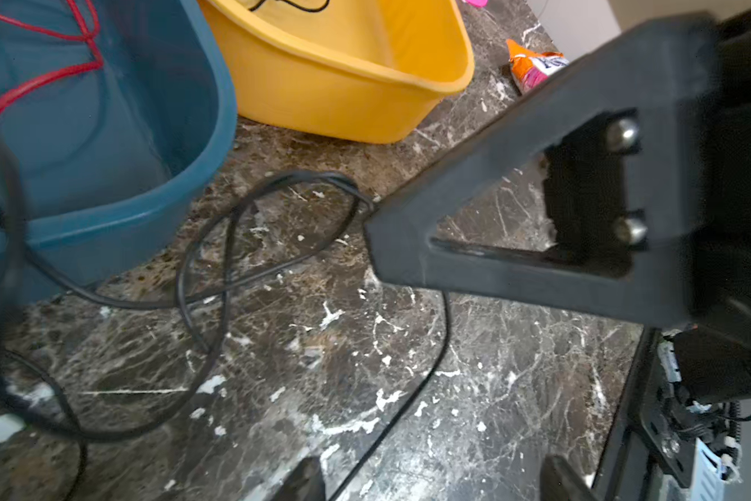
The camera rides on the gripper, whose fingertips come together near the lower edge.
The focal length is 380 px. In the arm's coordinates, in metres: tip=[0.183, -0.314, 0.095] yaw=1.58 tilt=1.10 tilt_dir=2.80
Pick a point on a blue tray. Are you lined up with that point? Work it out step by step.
Blue tray: pixel (120, 139)
Going straight down, the gripper lands at: (310, 489)
Offset right in the image: about -0.104 m
Offset up in the image: about 0.121 m
Image right, in the arm's axes = (cos(yaw), sin(yaw)) = (cos(1.58), sin(1.58)) = (-0.009, 1.000)
Image up, in the arm's axes = (-sin(yaw), cos(yaw)) = (-1.000, -0.009)
Move = offset right * image right + offset up * image up = -0.104 * (-0.009, 1.000) + 0.121 * (-1.000, -0.009) = (-0.120, -0.105) m
Target = tip + move = (0.183, -0.314) + (-0.120, -0.105) = (0.063, -0.419) m
Length of the move = sqrt((-0.120)^2 + (-0.105)^2) = 0.159 m
Lined up (within 0.02 m)? 0.159 >= 0.02, so no
